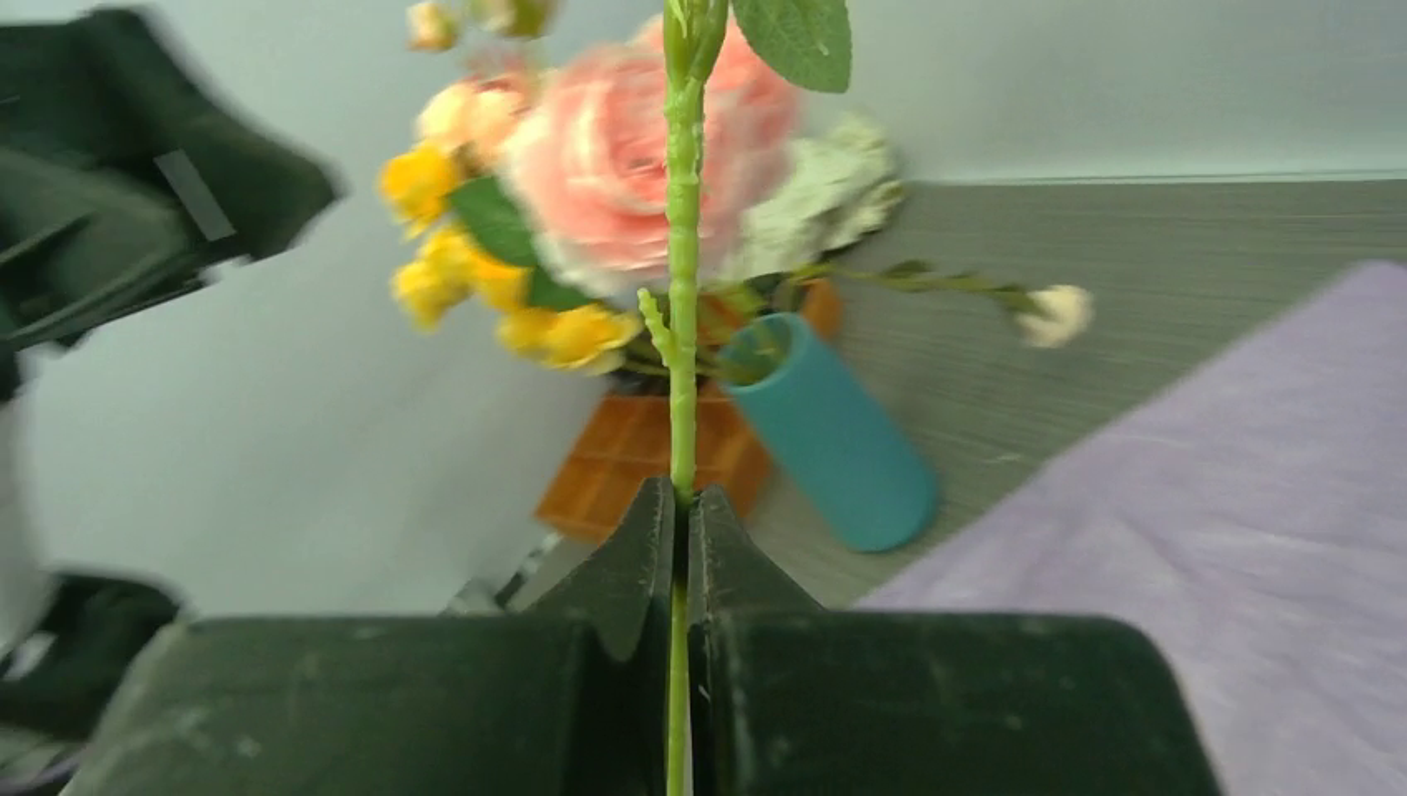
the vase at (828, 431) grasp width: 8 cm
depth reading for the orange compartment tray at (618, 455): 81 cm
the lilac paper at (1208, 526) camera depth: 46 cm
